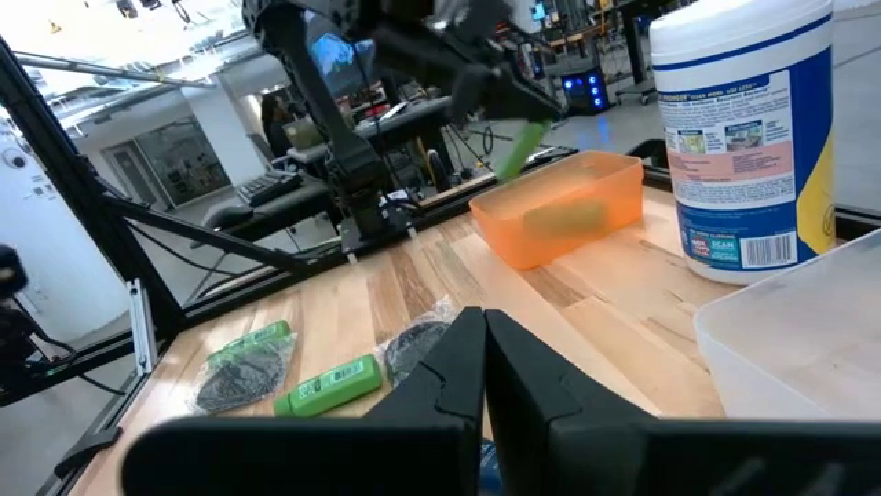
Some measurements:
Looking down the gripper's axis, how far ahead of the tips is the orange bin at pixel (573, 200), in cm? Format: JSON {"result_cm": 36.5}
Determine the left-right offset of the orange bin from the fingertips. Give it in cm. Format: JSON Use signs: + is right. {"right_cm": 12.8}
